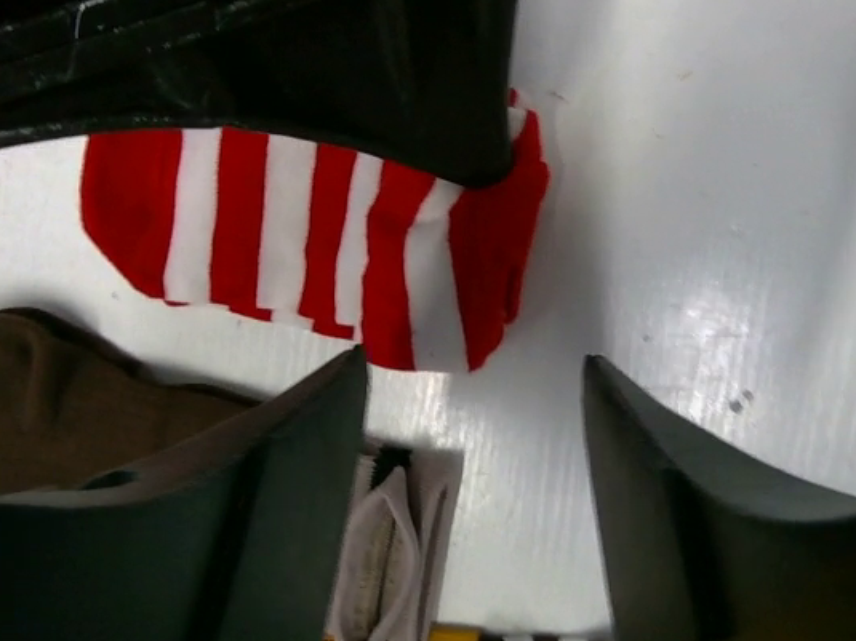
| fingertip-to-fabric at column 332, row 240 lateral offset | left 4.8 cm |
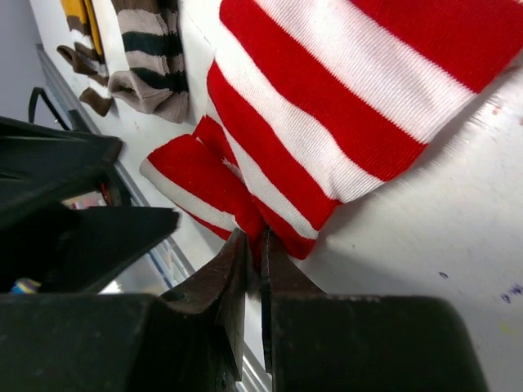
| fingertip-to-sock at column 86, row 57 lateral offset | left 15.9 cm |
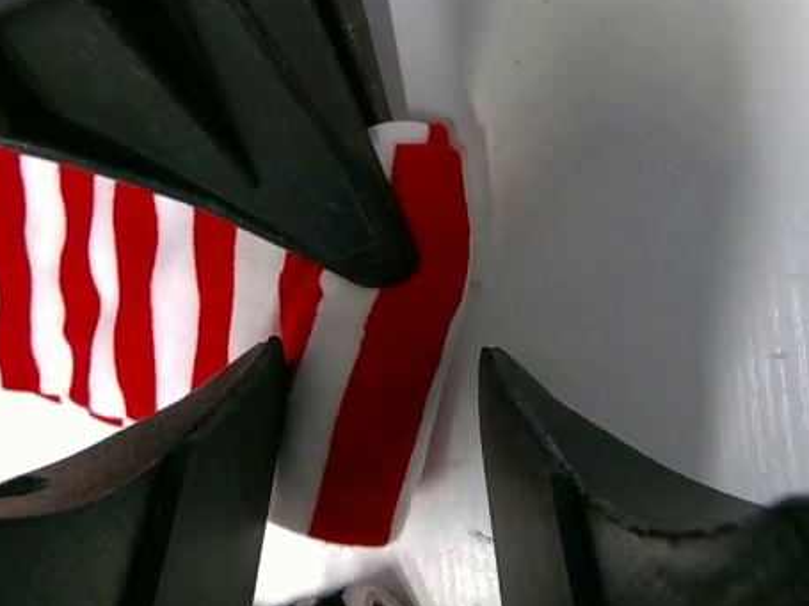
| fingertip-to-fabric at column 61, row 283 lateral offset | left 10.5 cm |
